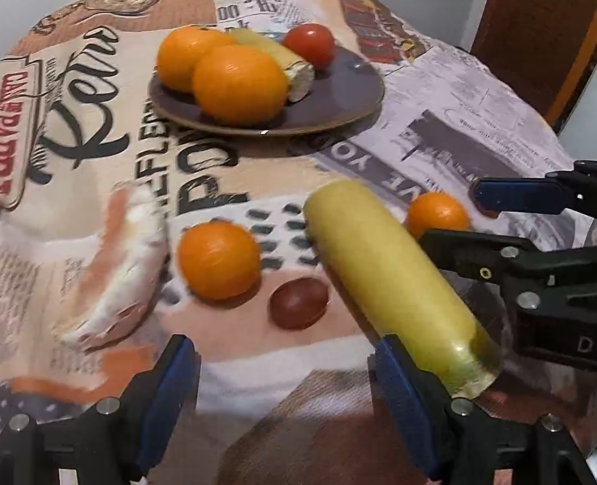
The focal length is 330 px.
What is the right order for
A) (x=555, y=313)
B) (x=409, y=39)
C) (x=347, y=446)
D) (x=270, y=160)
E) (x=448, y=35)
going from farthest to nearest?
(x=448, y=35) → (x=409, y=39) → (x=270, y=160) → (x=347, y=446) → (x=555, y=313)

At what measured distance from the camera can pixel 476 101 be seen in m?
0.295

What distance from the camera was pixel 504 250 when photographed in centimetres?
10.1

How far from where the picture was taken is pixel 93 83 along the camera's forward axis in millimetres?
252

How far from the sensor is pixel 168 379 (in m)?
0.089

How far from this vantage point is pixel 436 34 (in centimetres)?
168.6

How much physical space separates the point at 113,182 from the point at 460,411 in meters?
0.214

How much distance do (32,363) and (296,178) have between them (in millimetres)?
171

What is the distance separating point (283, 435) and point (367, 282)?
0.067 metres

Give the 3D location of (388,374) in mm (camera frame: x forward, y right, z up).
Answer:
(98, 29, -42)

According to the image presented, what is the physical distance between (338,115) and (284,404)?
193 mm

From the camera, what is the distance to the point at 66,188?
0.593ft

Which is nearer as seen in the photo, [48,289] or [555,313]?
[555,313]

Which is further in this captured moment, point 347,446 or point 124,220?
point 124,220

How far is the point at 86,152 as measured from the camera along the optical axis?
200 millimetres

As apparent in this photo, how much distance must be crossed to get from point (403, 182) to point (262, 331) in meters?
0.128

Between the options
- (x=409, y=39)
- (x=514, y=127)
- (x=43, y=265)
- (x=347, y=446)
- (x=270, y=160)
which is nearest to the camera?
(x=347, y=446)

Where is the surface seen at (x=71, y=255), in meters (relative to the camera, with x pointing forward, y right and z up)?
(0.153, -0.126, -0.006)

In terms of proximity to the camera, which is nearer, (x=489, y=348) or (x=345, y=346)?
(x=489, y=348)

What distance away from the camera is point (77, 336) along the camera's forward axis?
0.376ft

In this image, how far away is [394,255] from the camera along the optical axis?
0.127 m

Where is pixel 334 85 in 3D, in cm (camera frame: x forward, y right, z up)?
(26.3, 3.2, 13.5)
